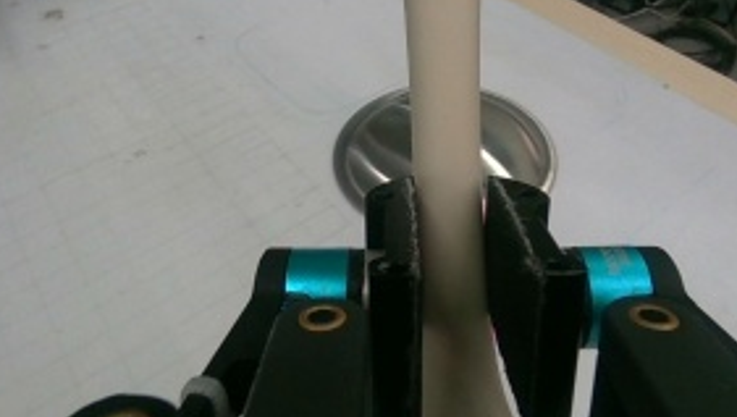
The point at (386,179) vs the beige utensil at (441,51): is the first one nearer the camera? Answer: No.
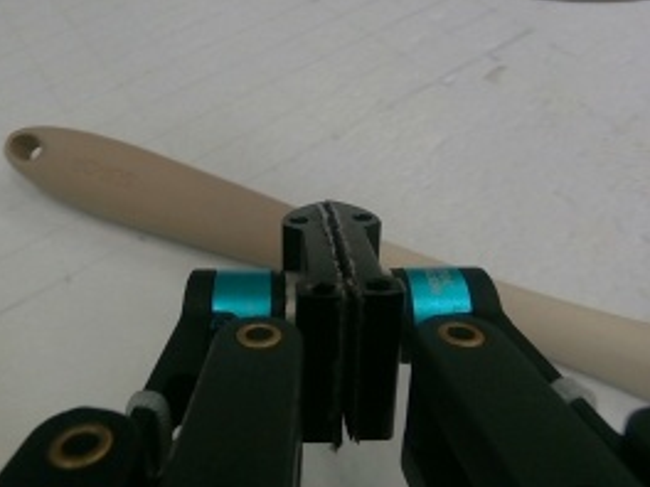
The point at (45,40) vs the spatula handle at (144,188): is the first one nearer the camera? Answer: No.
